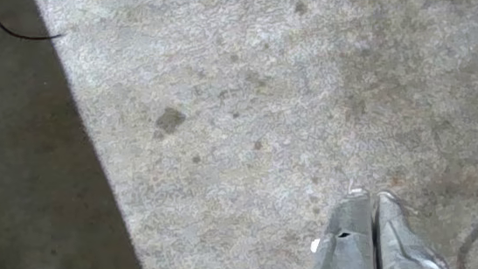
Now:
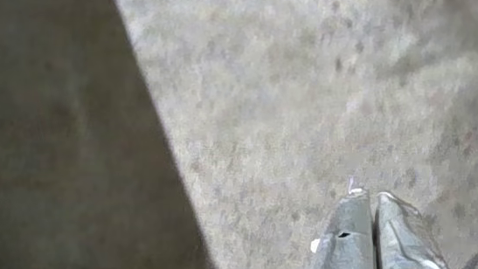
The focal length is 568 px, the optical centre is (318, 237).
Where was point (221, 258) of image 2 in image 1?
out of view
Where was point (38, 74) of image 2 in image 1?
[45, 258]
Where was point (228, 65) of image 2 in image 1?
[218, 258]
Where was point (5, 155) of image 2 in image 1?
out of view
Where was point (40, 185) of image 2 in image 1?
out of view
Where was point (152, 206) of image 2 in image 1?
out of view
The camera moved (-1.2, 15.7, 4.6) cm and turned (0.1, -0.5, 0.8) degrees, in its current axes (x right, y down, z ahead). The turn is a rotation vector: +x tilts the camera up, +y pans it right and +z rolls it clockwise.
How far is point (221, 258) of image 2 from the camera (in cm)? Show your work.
Same point in image 1: out of view, so can't triangulate
Depth ~ 49.9 cm
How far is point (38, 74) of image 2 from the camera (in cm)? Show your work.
Same point in image 1: (45, 258)
Lens distortion: small
Without the rotation = (45, 258) rotated by (-0.1, 0.5, -0.8) degrees = (51, 263)
Parallax in y = 263 - 74 = 189 px
Pixels from centre = 263 - 237 = 26 px
Depth = (focal length * move down - pixels from centre * move ahead) / parallax = (568 * 15.7 - 26 * 4.6) / 189 = (8917.6 - 119.6) / 189 = 8798 / 189 = 46.6 cm
